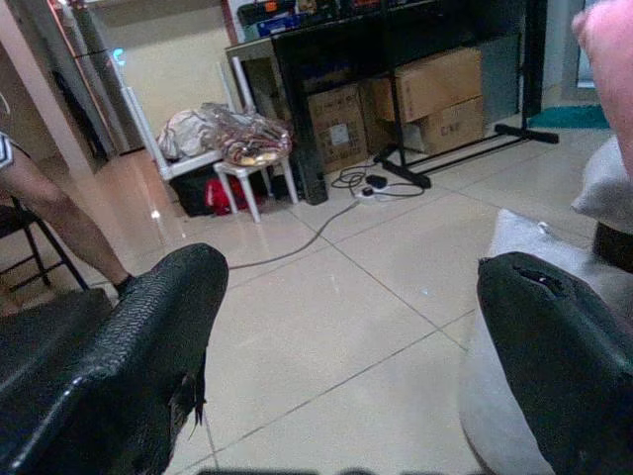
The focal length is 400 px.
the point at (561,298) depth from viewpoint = 7.3 centimetres.
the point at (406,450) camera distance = 72.7 centimetres.
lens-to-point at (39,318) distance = 82.5 centimetres.
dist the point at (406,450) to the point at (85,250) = 103.2 centimetres.
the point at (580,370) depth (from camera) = 6.6 centimetres.
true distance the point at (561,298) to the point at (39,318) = 99.0 centimetres.
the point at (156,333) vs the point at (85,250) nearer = The point at (156,333).
